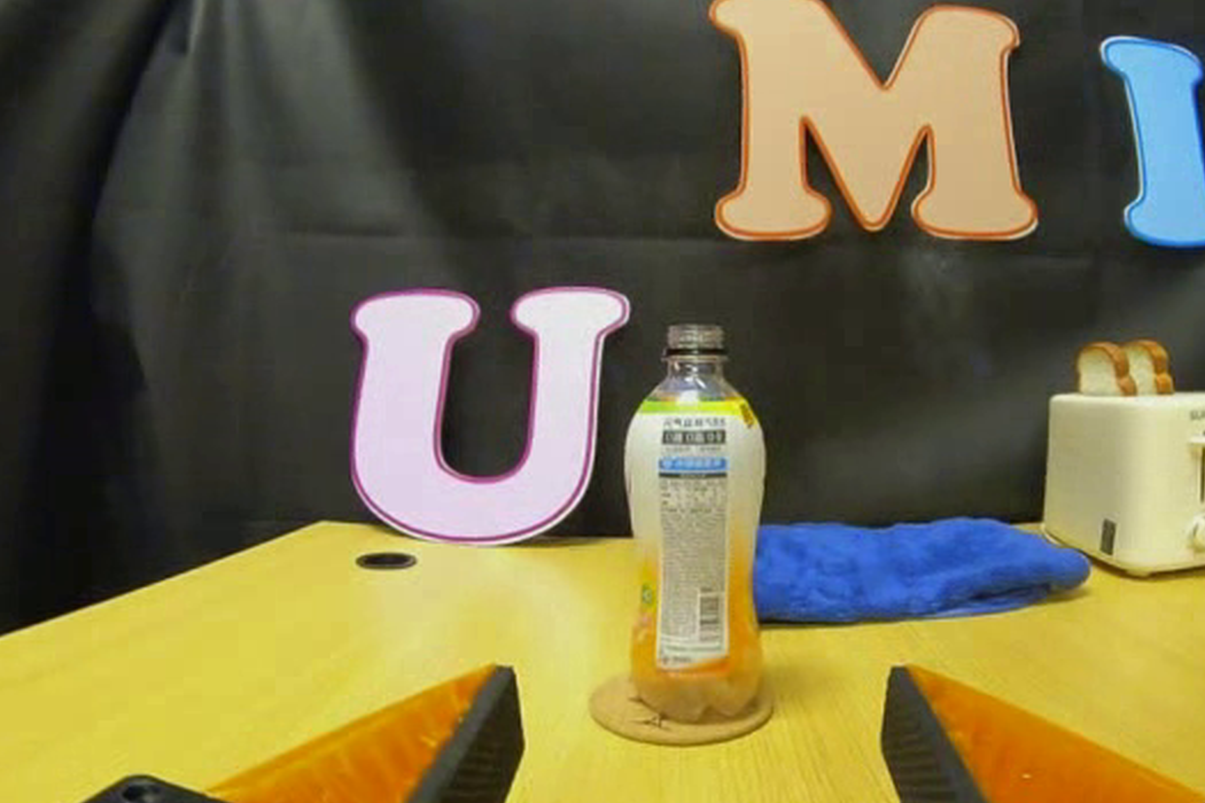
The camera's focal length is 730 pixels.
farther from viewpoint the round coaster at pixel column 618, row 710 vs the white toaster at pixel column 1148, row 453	the white toaster
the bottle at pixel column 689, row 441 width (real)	5.1 centimetres
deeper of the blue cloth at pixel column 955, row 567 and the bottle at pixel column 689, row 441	the blue cloth
